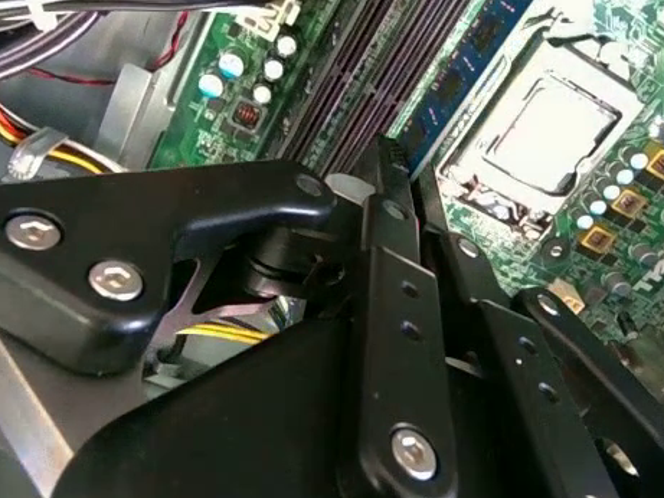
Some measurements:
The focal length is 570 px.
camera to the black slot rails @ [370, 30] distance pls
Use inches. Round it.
7 in
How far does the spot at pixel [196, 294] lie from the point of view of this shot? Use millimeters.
103 mm
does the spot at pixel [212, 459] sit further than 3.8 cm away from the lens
Yes
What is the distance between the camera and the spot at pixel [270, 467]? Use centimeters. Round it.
7 cm
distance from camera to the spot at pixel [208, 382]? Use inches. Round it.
3 in
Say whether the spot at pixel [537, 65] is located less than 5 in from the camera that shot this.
No
